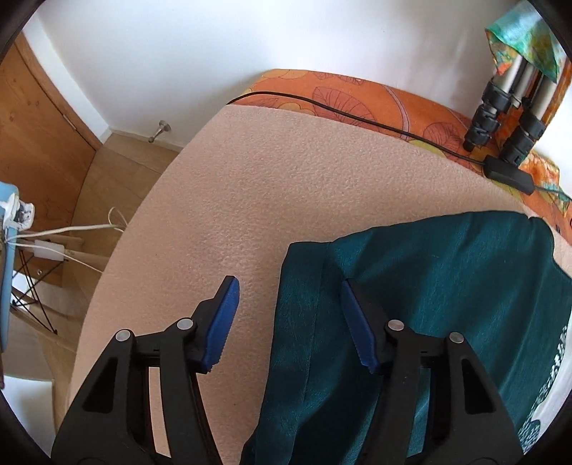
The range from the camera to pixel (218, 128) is 18.6 cm.
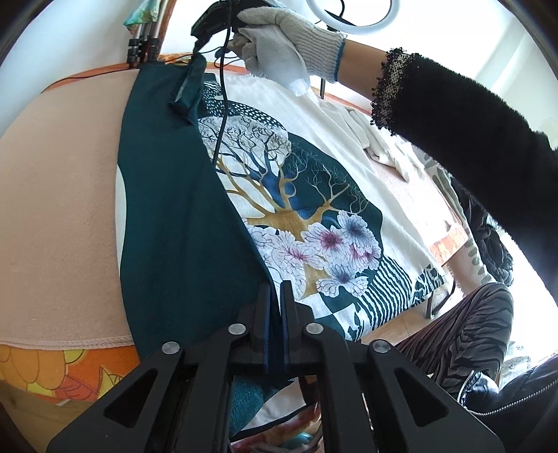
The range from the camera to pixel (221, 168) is 20.3 cm.
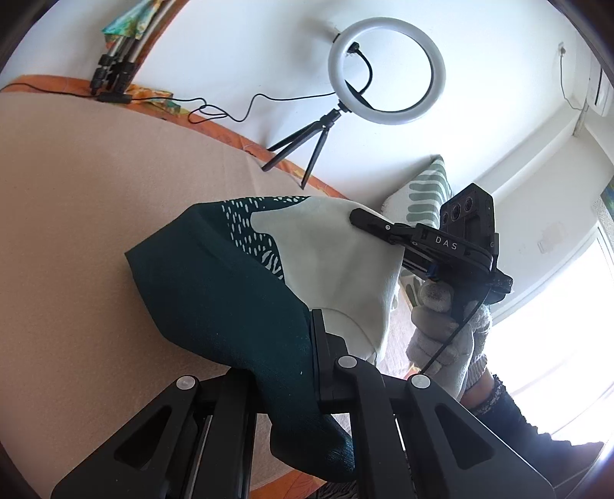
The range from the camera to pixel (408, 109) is 42.6 cm.
